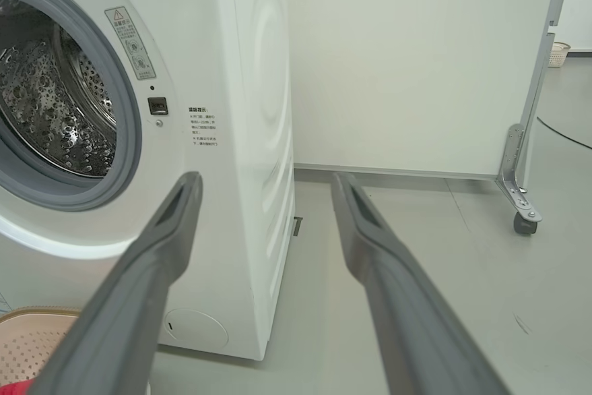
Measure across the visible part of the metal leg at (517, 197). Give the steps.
True span ≈ 25.0 cm
Endpoints: (506, 137), (525, 234)
Span in pixels = √((525 - 506)² + (234 - 137)²) = 99 px
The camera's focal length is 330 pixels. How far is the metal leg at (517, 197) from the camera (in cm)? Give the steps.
Depth = focal length · true span / span in pixels = 330 · 25.0 / 99 = 83.3 cm
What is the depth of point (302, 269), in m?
0.77
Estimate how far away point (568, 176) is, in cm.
101.9
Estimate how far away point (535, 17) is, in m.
0.69
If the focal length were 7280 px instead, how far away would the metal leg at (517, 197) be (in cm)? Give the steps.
Depth = focal length · true span / span in pixels = 7280 · 25.0 / 99 = 1838.4 cm
